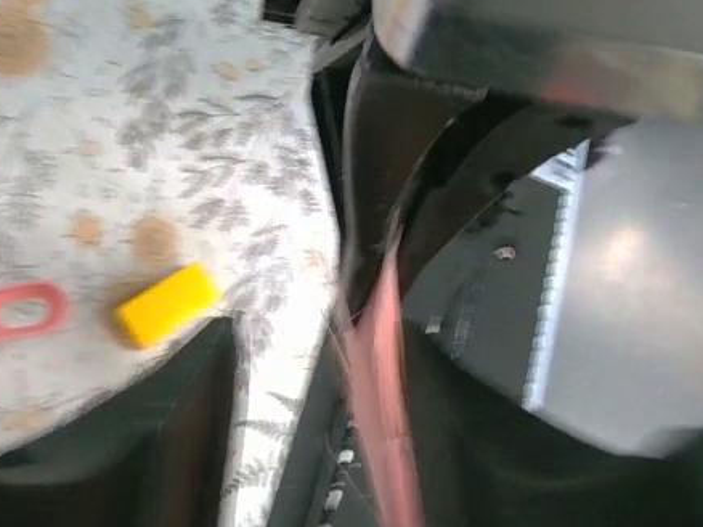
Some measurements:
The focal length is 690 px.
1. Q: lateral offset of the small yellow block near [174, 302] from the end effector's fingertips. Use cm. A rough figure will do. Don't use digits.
Left: eight centimetres.
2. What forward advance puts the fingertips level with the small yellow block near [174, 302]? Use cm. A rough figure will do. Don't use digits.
Thirteen centimetres.
